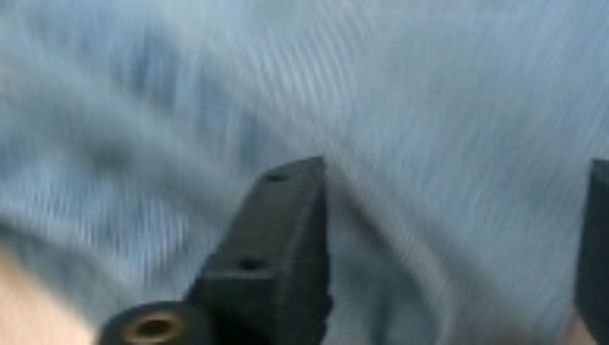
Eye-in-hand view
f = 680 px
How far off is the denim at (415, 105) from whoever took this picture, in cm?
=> 18.0
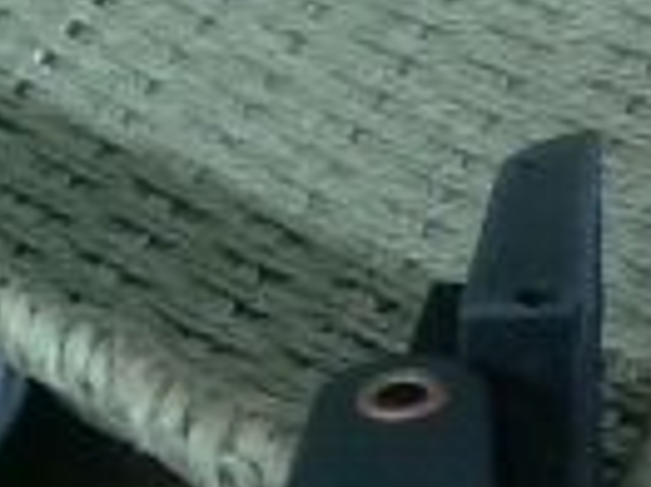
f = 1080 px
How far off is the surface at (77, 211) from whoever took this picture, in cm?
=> 25.3
